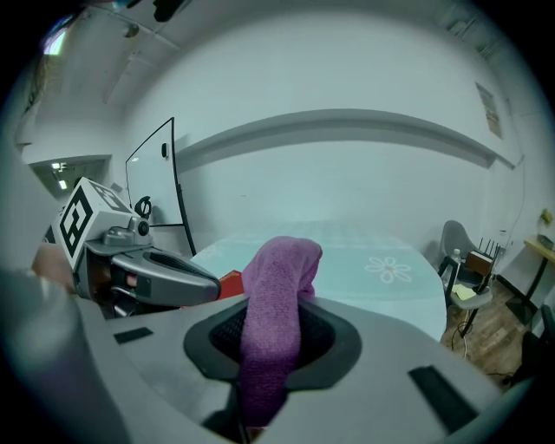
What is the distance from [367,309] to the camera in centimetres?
22.2

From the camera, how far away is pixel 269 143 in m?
0.86

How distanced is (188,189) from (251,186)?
0.71 meters

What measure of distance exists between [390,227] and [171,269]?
1.18m

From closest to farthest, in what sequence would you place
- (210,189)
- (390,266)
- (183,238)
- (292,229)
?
(390,266) < (292,229) < (210,189) < (183,238)

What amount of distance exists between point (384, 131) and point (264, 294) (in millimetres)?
1164

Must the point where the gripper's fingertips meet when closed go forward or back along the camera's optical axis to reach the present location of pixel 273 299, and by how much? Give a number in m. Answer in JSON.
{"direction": "back", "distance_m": 0.038}

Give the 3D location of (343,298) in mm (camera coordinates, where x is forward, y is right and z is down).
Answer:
(265, 156, 173)

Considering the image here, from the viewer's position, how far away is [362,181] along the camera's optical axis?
2.569 feet

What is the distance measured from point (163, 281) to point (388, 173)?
1.15m

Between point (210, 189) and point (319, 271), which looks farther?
point (210, 189)

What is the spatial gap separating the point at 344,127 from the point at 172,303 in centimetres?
110.2

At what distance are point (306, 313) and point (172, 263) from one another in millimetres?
146

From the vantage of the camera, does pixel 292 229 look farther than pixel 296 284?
Yes

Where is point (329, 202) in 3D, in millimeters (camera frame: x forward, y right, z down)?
(879, 364, -159)

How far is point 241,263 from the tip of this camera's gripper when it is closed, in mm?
395

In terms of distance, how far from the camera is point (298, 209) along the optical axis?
3.104 feet

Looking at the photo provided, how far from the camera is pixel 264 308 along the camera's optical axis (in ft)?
0.21

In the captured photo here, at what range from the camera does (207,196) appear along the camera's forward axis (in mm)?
1100

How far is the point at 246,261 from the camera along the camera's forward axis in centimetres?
48.1

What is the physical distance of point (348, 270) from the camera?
364 millimetres

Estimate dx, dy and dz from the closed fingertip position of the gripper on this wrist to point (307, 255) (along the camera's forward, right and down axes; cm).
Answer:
(0.1, 3.2, -2.7)

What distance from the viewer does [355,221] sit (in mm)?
865

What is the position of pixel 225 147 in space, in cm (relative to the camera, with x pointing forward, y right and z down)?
(93.6, -42.7, -63.0)

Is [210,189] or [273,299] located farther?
[210,189]

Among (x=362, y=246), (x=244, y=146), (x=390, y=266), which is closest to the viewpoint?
(x=390, y=266)

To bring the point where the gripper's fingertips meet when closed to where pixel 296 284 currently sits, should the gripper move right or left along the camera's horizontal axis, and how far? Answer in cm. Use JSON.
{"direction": "right", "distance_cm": 2.0}
